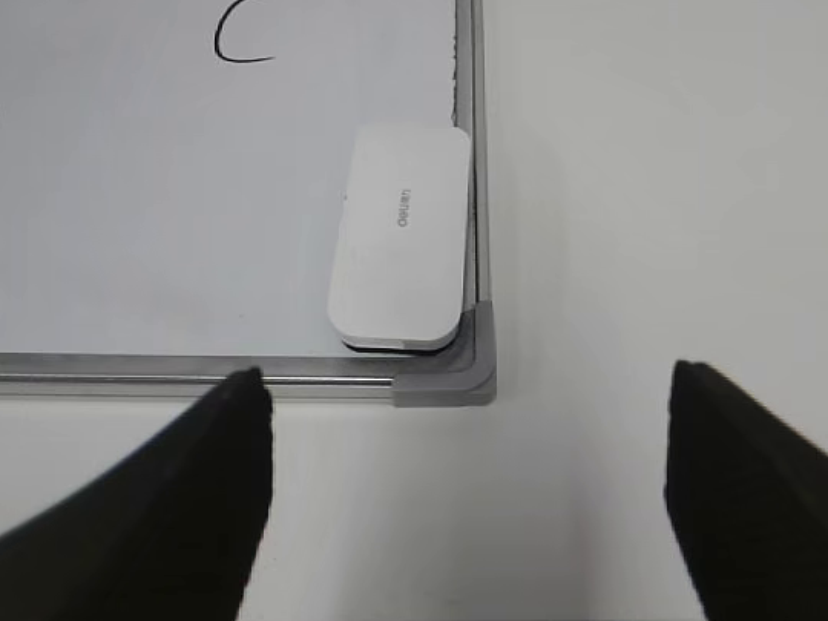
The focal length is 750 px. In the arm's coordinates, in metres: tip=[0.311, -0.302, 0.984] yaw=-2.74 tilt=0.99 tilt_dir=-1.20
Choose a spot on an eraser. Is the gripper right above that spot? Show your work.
Eraser: pixel (399, 236)
Going straight down, the gripper lands at: (431, 608)
Offset right in the image ≈ -0.019 m
Offset up in the image ≈ 0.166 m
Image right, in the arm's axes = (cos(yaw), sin(yaw)) = (cos(-2.74), sin(-2.74)) = (-0.920, -0.391)
Image up, in the arm's axes = (-sin(yaw), cos(yaw)) = (0.391, -0.920)
Move = offset right × image right + offset up × image up = -0.019 × (-0.920, -0.391) + 0.166 × (0.391, -0.920) = (0.082, -0.145) m
Goal = tip + move = (0.311, -0.302) + (0.082, -0.145) = (0.393, -0.447) m
Length of the move = √(0.082² + (-0.145)²) = 0.167 m
Lined up (within 0.02 m)? 0.167 ≥ 0.02, so no
